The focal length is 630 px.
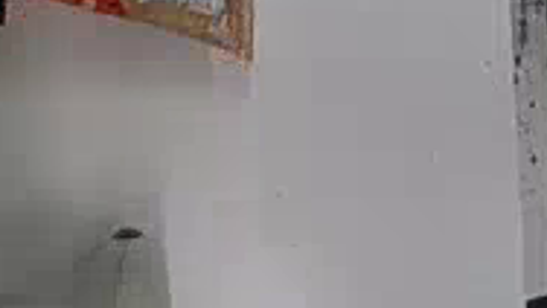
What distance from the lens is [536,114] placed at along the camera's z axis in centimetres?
187.9

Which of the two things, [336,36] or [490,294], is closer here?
[336,36]

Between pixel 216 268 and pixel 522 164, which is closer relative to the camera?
pixel 216 268

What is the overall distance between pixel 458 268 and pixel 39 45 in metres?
0.321

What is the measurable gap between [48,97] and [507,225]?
0.359 metres

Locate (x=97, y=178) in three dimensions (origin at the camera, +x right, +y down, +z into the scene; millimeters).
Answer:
(-85, 12, 298)

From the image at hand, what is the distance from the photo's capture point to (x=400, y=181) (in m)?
0.422

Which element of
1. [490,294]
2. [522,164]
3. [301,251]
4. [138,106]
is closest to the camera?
[138,106]

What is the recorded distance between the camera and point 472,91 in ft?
1.546

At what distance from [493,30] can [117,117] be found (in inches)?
12.22

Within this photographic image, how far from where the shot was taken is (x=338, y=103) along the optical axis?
0.393 meters

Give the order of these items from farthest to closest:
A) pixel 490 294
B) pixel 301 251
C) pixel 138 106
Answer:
1. pixel 490 294
2. pixel 301 251
3. pixel 138 106

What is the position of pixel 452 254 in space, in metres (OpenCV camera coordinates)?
(0.125, 0.071, 0.453)

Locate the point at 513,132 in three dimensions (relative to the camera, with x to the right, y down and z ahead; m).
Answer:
(0.183, -0.016, 0.499)

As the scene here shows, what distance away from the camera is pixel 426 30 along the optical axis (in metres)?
0.442

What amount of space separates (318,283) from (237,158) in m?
0.094

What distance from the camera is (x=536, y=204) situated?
1.871 m

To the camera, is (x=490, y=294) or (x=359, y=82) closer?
(x=359, y=82)

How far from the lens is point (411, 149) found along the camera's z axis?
0.431 metres

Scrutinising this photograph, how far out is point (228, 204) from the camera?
34.2 centimetres

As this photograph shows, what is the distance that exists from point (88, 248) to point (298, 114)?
0.146 m

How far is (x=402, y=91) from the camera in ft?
1.402

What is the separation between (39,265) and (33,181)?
38 mm
